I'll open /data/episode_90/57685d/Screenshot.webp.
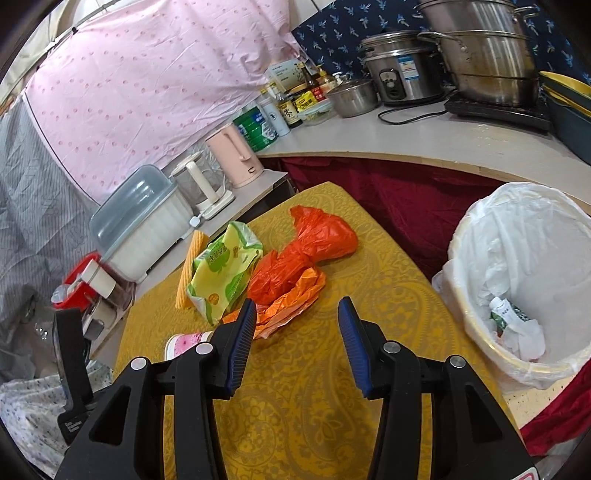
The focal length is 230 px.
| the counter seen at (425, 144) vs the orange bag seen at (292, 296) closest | the orange bag |
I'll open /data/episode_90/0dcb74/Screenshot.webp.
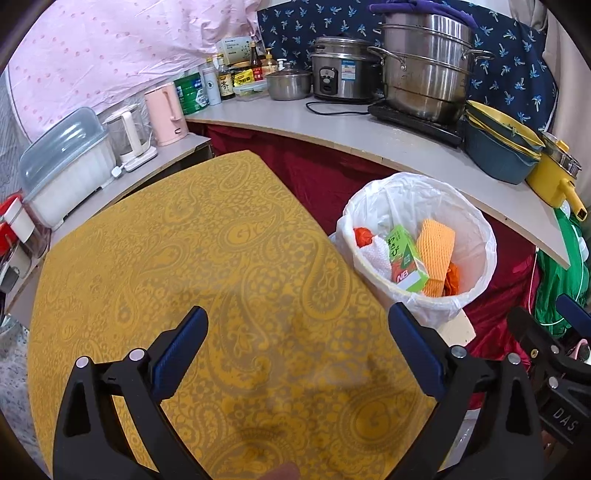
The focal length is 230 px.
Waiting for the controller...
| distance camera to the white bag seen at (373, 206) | 37.7 cm |
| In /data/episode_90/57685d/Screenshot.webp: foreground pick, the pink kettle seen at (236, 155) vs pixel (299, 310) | pixel (299, 310) |
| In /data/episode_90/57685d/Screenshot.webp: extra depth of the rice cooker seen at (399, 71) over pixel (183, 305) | 13.3 cm |
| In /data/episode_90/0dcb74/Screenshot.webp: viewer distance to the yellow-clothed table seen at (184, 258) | 30.3 cm |
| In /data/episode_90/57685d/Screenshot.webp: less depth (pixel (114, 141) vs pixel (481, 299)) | pixel (481, 299) |
